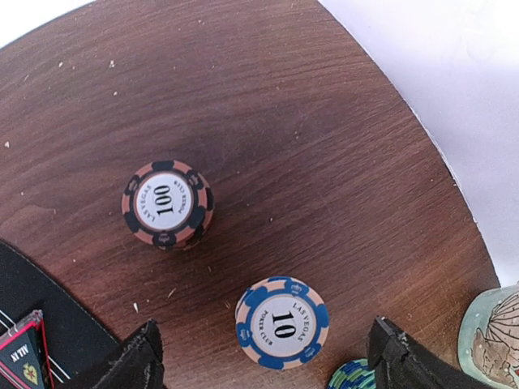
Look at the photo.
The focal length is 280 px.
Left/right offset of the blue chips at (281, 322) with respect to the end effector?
0.6 cm to the right
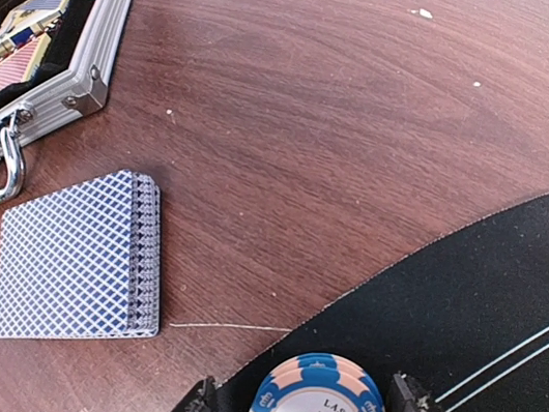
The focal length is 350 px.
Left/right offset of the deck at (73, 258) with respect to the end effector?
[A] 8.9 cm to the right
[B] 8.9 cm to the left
B
